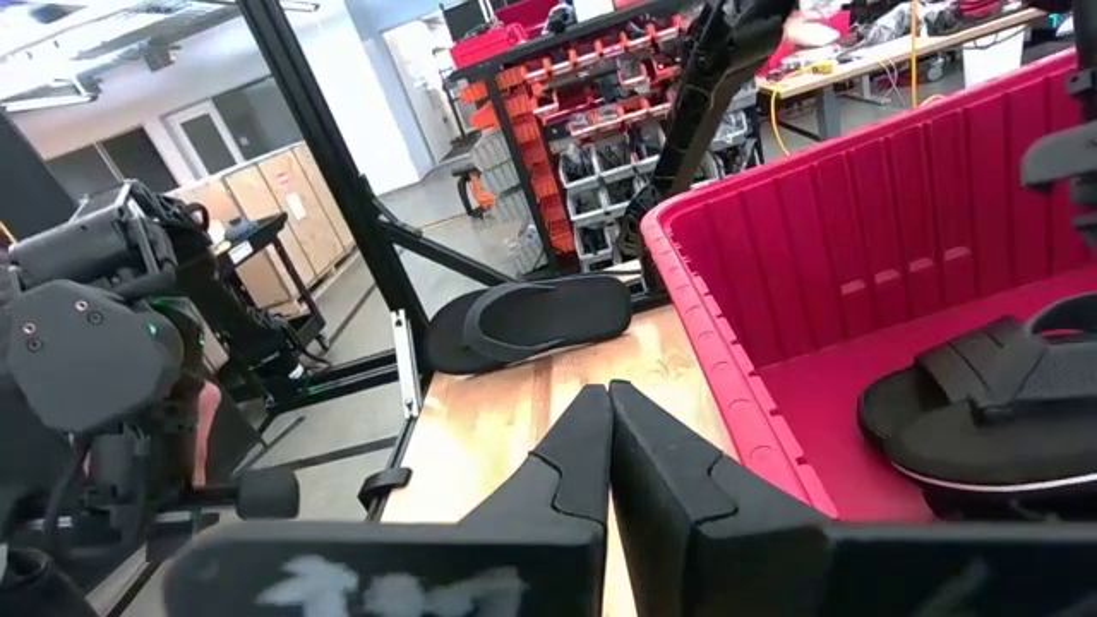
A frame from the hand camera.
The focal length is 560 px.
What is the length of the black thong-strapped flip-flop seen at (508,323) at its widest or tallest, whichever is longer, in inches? 11.1
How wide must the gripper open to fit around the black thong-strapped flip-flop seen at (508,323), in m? 0.096
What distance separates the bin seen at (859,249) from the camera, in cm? 51.0
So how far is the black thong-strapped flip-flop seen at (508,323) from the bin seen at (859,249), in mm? 416
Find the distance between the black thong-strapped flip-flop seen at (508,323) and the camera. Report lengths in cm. 73.5
